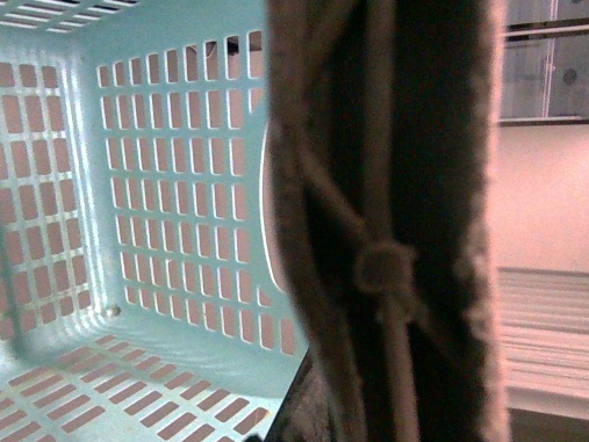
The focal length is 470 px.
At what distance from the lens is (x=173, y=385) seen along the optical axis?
28.6cm

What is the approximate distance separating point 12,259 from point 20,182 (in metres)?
0.05

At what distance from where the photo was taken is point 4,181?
11.41 inches

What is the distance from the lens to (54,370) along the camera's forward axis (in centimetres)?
30.1

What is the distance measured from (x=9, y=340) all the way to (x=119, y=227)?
0.10 m

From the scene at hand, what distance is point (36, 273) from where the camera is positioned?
313mm

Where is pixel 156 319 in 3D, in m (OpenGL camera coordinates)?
(-0.103, -0.074, -0.342)

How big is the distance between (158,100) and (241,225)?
9.6cm

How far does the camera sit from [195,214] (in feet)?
1.00

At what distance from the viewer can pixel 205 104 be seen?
0.915 feet

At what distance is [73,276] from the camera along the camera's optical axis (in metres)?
0.34

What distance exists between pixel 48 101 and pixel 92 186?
62mm

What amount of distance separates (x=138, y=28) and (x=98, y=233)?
0.15 m

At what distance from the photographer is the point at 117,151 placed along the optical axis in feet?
1.06

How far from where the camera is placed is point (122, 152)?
32.1 centimetres

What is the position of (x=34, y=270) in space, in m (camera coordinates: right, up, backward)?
(-0.176, -0.034, -0.311)

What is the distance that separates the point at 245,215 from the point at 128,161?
10.1 cm

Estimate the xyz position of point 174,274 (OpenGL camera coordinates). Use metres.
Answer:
(-0.084, -0.038, -0.325)
